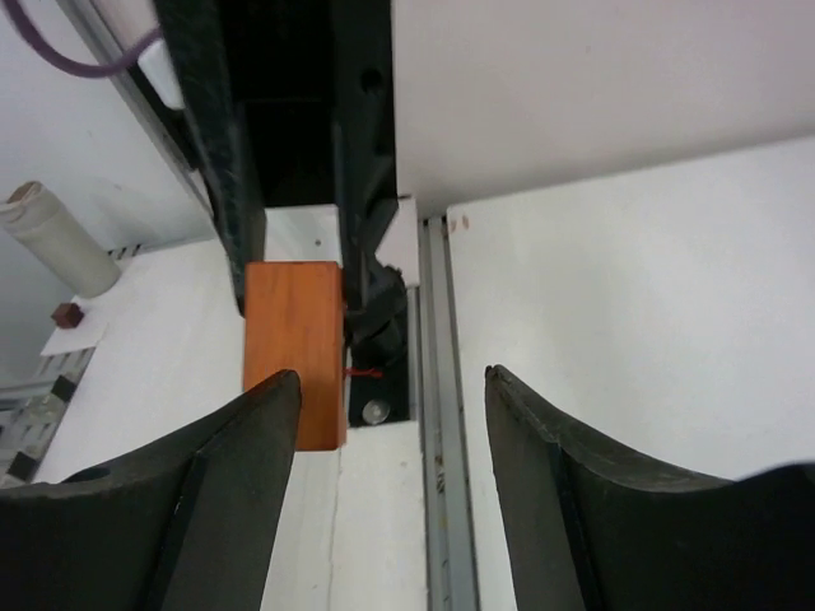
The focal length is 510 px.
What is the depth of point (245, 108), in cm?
18.7
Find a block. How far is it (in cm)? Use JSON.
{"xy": [293, 311], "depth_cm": 16.3}
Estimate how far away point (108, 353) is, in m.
0.726
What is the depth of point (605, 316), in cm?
57.7
